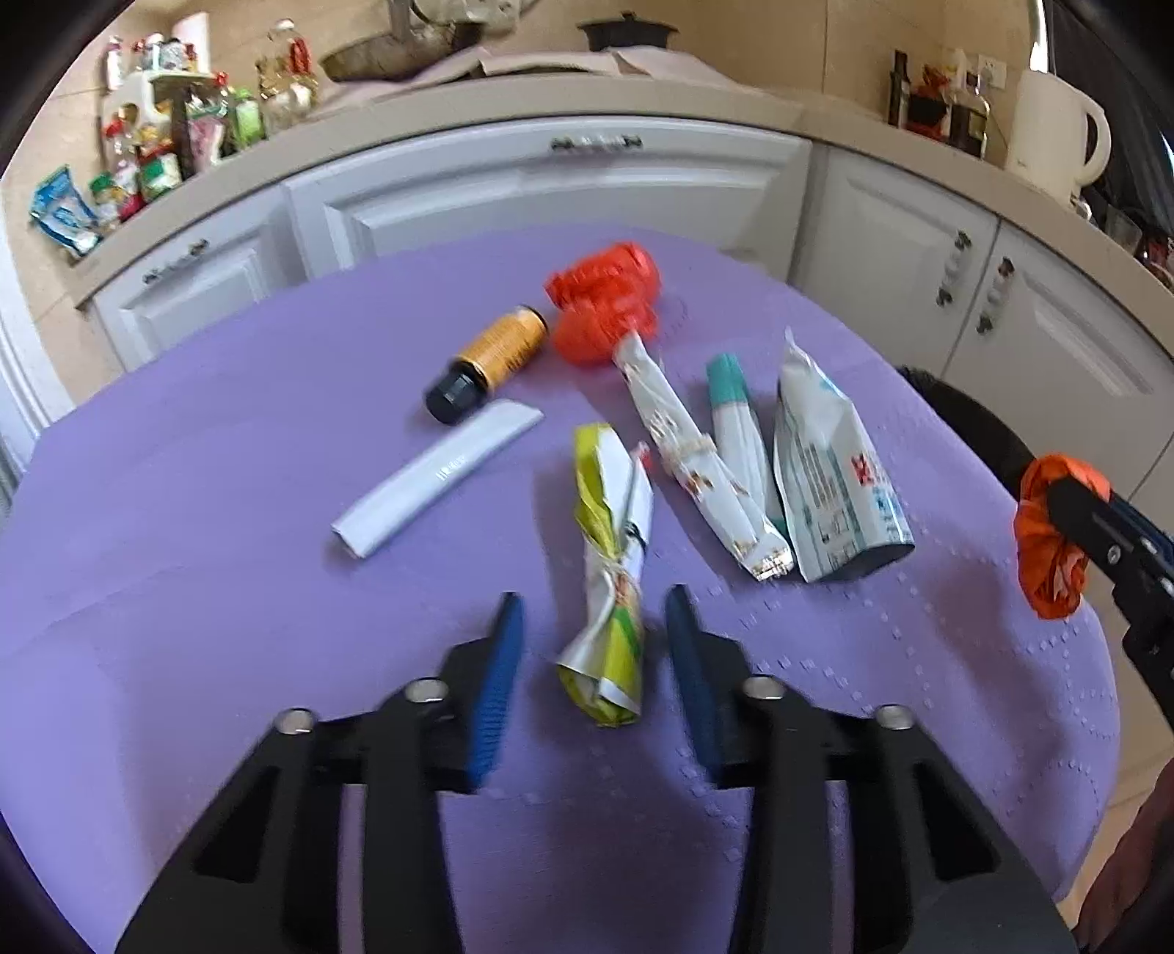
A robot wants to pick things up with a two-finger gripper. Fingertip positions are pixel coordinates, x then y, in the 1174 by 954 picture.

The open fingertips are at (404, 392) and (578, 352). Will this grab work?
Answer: No

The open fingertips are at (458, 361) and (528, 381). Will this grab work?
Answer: Yes

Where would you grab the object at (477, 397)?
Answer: [[458, 344], [540, 399]]

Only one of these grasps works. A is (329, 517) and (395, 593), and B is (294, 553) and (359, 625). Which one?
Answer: A

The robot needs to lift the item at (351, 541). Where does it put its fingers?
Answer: [[379, 474], [454, 526]]

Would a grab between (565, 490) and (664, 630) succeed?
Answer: No

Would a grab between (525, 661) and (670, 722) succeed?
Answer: Yes

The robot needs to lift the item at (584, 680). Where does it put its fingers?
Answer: [[542, 569], [685, 572]]

